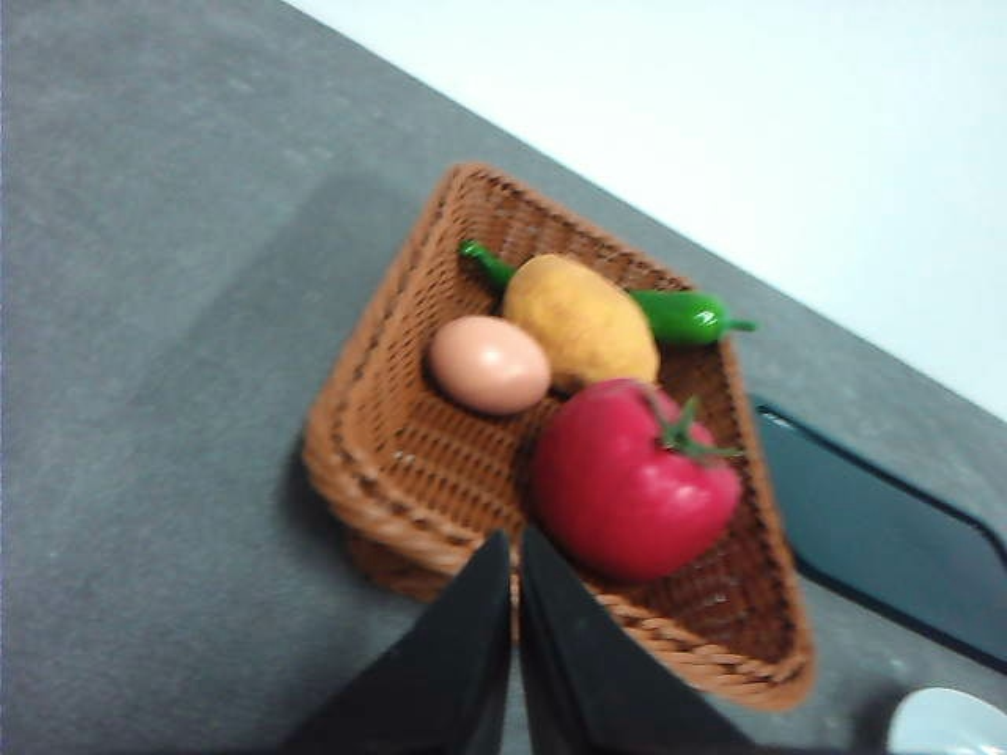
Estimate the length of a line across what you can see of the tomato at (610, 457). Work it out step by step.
True size ≈ 7.9 cm
Opposite edges: (563, 405), (698, 554)
Size in pixels = √((698 - 563)² + (554 - 405)²) = 201 px
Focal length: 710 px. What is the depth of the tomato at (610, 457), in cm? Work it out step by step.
Depth = focal length × true size / size in pixels = 710 × 7.9 / 201 = 27.9 cm
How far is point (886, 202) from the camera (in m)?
0.744
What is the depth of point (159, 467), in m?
0.248
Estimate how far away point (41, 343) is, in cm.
25.8
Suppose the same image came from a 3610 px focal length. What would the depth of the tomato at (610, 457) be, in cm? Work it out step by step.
Depth = focal length × true size / size in pixels = 3610 × 7.9 / 201 = 141.9 cm
